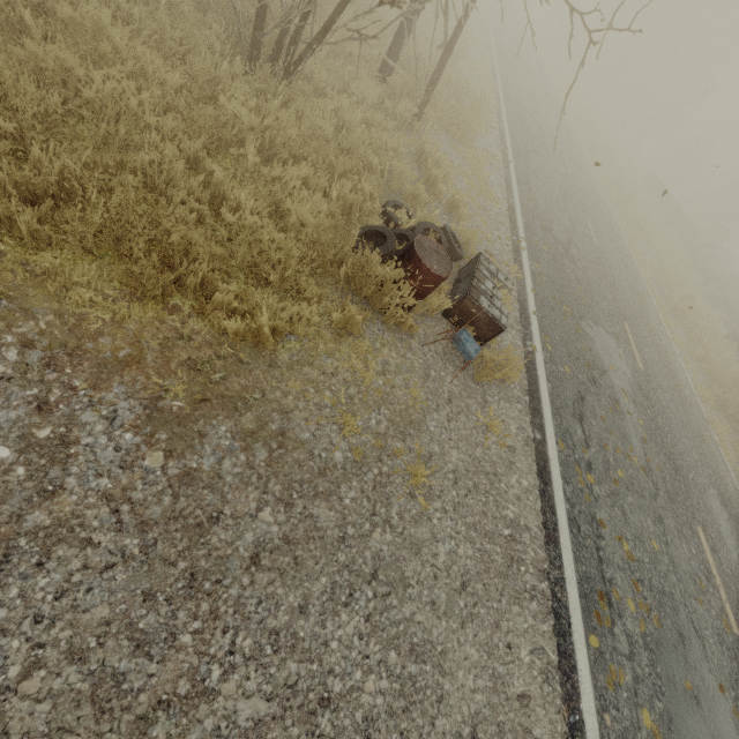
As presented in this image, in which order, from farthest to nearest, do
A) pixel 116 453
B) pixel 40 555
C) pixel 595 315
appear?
pixel 595 315
pixel 116 453
pixel 40 555

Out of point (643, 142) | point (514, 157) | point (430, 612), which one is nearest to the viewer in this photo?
point (430, 612)

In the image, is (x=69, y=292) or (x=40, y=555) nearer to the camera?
(x=40, y=555)

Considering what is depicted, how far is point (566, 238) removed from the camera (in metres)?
9.94

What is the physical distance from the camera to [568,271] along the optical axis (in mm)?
8773

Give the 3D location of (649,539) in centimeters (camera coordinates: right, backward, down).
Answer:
(397, -523, 241)

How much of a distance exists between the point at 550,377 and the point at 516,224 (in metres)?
4.36

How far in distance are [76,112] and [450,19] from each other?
18.2 meters

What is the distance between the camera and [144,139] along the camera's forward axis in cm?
369

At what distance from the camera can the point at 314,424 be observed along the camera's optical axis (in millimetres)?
3393

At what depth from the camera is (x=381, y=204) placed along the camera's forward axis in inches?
231

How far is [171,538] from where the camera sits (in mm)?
2521

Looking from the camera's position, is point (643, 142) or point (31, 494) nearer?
point (31, 494)

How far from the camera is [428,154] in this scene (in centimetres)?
716

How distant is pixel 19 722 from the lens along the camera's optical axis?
1860mm

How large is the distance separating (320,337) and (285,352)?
17.4 inches

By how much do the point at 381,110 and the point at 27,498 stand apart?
27.5ft

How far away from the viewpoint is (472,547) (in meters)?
3.74

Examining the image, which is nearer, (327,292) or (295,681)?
(295,681)

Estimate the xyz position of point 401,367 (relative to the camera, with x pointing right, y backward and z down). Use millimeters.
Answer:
(375, -4359, -20)

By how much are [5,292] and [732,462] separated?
1448 cm

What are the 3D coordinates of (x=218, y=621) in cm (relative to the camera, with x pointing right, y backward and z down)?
(-97, -238, 162)
